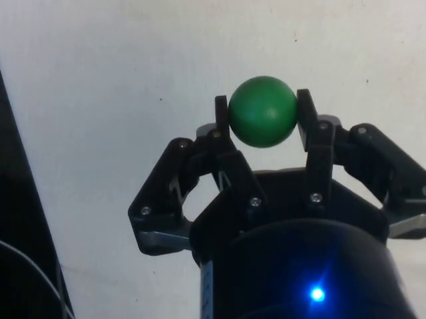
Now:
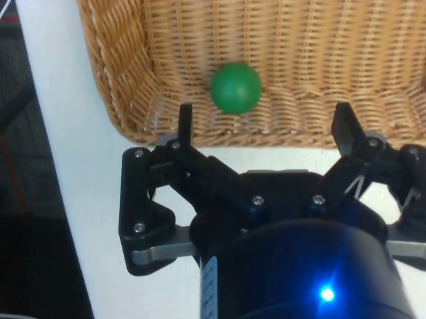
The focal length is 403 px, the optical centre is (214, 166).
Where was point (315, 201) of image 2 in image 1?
moved
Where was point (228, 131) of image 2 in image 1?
out of view
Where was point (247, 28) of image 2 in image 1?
out of view
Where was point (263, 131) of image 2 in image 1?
out of view
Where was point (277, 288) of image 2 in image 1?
on the gripper
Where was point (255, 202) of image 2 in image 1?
moved
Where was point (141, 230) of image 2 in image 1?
moved
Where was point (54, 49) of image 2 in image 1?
out of view
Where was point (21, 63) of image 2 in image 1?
out of view
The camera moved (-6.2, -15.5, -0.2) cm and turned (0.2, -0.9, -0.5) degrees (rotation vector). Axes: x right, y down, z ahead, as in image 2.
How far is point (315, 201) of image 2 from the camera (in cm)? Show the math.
Same point in image 1: it moved, so can't triangulate
Estimated depth ≈ 13.2 cm
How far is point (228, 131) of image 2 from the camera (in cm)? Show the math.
Same point in image 1: out of view, so can't triangulate
Estimated depth ≈ 34.7 cm
